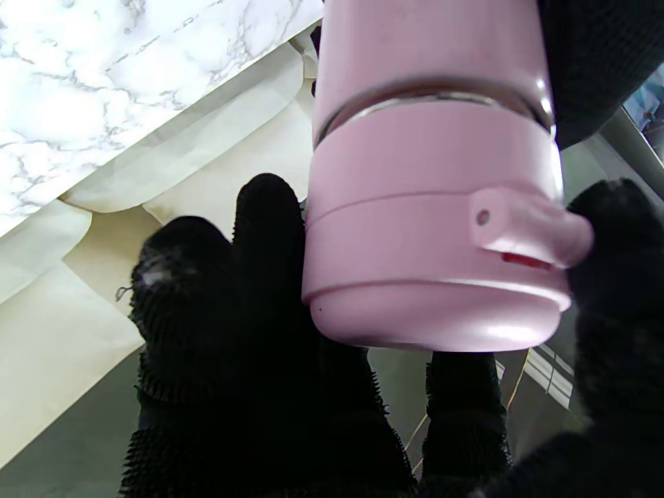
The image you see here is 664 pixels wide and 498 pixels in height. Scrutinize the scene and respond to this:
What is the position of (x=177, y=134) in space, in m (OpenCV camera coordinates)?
(-0.230, -0.172, 0.589)

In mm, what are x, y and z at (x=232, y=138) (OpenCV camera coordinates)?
(-161, -180, 634)

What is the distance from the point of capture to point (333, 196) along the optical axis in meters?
0.083

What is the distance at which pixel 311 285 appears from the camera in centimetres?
8.4

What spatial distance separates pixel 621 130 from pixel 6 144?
1.506m

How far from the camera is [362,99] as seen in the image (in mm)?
86

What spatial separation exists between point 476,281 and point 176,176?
1.960ft

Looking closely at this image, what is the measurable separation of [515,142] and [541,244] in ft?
0.075

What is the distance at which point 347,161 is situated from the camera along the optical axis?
83 mm

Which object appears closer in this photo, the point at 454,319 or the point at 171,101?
the point at 454,319

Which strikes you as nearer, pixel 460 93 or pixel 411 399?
pixel 460 93

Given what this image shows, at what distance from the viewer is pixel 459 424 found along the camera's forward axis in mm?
112

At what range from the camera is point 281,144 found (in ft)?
2.208

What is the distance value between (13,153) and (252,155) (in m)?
0.372

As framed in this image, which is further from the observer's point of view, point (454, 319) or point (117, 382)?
point (117, 382)

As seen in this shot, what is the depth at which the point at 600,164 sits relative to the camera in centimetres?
110.8

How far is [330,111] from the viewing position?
0.092m
